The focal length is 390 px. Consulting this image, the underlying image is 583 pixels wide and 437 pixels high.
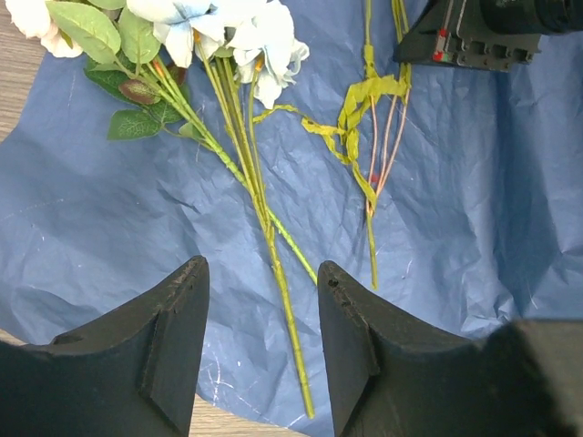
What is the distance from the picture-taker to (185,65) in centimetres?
26.1

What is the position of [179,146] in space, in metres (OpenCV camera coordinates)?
(-0.089, -0.058, 0.308)

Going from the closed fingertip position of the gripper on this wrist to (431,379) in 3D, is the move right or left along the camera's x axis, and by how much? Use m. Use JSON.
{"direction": "right", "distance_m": 0.029}

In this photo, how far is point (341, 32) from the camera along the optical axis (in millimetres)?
345

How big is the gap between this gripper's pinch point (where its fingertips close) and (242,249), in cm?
17.2

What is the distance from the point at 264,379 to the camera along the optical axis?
1.060 feet

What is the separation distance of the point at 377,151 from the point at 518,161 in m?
0.111

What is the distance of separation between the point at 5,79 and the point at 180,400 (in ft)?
0.985

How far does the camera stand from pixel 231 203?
317 millimetres

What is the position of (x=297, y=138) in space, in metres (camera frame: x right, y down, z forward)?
(0.004, -0.067, 0.333)

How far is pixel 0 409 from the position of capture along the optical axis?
3.8 cm

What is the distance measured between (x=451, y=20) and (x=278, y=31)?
0.383ft

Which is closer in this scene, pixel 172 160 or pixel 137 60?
pixel 137 60

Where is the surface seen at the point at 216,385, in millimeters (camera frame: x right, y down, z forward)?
(-60, 134, 310)

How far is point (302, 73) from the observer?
1.096 ft

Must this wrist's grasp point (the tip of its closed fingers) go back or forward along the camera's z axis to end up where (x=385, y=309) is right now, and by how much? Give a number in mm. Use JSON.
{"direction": "back", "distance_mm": 54}

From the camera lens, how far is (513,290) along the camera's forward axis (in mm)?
349

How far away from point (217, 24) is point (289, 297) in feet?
0.678

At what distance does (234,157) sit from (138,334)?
0.257 metres

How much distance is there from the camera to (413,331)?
8.0 centimetres

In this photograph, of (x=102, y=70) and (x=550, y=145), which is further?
(x=550, y=145)

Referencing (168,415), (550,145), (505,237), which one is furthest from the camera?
(505,237)

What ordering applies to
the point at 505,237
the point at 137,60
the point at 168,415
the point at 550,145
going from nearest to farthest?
the point at 168,415
the point at 137,60
the point at 550,145
the point at 505,237

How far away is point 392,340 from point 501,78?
34.0cm

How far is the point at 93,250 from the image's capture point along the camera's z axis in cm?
27.2

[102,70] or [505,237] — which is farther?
[505,237]

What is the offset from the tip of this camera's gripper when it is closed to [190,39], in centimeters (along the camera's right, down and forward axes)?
(-5.4, -13.5, 10.3)
